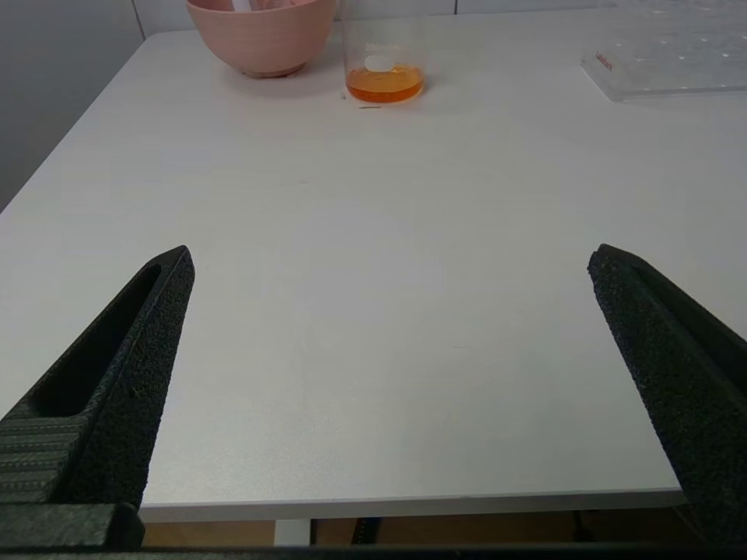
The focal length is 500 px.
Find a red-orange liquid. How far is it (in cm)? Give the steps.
Location: (389, 86)
Edges: (347, 88), (423, 80)
Span in pixels = sqrt((423 - 347)^2 + (88 - 80)^2) = 76 px
True span ≈ 7.0 cm
Distance = focal length * true span / span in pixels = 500 * 7.0 / 76 = 46.1 cm
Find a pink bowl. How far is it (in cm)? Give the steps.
Location: (264, 41)
Edges: (203, 38), (326, 38)
Span in pixels = 326 - 203 = 123 px
True span ≈ 11.7 cm
Distance = focal length * true span / span in pixels = 500 * 11.7 / 123 = 47.6 cm
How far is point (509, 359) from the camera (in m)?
0.250
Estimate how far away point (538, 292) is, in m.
0.282
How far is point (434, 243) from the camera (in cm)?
31.5
